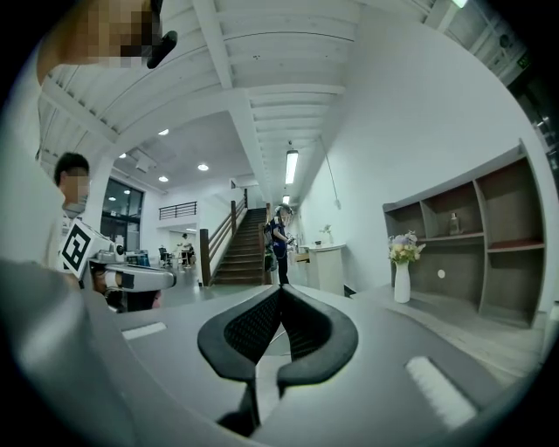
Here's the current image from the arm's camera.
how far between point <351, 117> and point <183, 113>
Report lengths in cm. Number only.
186.8
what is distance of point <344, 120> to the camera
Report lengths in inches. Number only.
48.5
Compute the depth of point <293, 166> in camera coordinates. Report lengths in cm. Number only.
237.1
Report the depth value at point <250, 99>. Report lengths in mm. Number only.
1285
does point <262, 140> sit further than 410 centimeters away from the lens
No.
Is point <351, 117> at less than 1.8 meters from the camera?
Yes.
